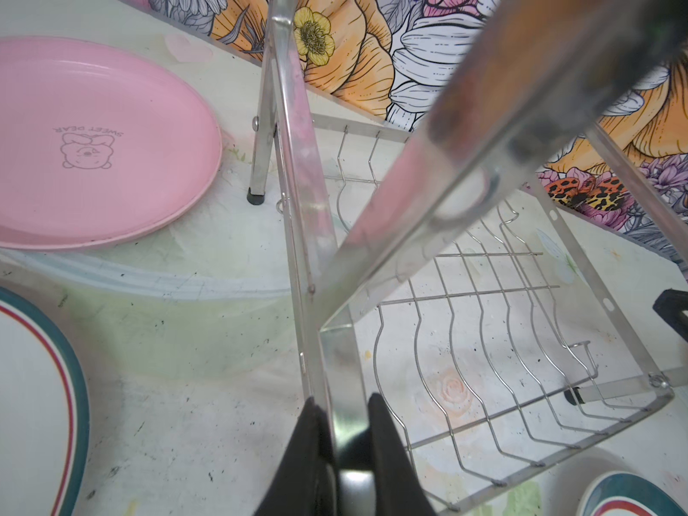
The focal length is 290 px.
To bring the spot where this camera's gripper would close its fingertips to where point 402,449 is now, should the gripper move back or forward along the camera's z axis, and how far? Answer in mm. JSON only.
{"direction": "back", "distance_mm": 24}

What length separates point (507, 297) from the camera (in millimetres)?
339

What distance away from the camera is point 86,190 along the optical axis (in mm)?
221

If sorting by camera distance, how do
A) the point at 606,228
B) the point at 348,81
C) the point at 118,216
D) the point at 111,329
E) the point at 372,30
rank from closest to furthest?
1. the point at 111,329
2. the point at 118,216
3. the point at 372,30
4. the point at 348,81
5. the point at 606,228

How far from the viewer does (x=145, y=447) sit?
173 millimetres

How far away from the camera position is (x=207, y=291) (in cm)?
22.4

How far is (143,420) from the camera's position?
178 millimetres

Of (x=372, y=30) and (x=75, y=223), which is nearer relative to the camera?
(x=75, y=223)

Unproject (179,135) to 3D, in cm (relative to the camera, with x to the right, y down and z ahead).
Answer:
(-15.5, -10.7, 27.0)

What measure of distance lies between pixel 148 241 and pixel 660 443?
0.556 metres

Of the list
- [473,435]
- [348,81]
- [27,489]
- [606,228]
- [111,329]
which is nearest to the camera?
[27,489]

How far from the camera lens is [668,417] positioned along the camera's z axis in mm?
355

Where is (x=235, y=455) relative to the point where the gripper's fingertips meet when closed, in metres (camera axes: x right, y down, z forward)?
(-0.068, 0.068, 0.091)

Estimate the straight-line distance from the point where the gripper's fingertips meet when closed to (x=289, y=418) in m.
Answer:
0.130

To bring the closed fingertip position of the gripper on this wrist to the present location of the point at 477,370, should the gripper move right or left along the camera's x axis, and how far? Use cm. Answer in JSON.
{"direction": "right", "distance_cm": 12.8}

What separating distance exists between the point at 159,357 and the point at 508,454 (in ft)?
0.950

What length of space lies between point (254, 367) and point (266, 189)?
15.7cm

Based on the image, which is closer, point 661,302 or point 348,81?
point 661,302

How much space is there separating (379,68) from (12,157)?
0.390 meters

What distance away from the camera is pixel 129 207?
0.748 feet

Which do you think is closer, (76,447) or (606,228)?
(76,447)

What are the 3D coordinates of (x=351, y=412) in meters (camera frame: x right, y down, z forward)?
(0.002, 0.037, 0.076)

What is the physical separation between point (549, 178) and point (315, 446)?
1.950 ft

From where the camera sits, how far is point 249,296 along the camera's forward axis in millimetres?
235

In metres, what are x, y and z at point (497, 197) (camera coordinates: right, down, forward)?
(0.024, -0.009, 0.045)

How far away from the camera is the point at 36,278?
7.44 inches

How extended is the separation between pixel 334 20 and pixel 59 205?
1.142 ft
